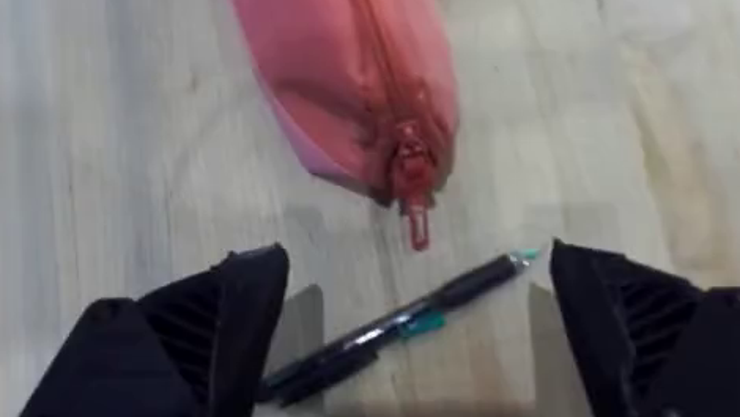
(1) Please determine how far apart the pen at (395, 326) and pixel (384, 172) are. (in m)
Solution: 0.070 metres
(2) Check: pixel (270, 158) nearer than 0.5 metres to camera? Answer yes or no.
Solution: yes
(3) So how far away from us is the pen at (395, 326) in this picture? (in m)
Solution: 0.257 metres
(4) I need to know: is pixel (510, 82) nearer the camera than pixel (384, 172) is? Answer yes or no.
Solution: no
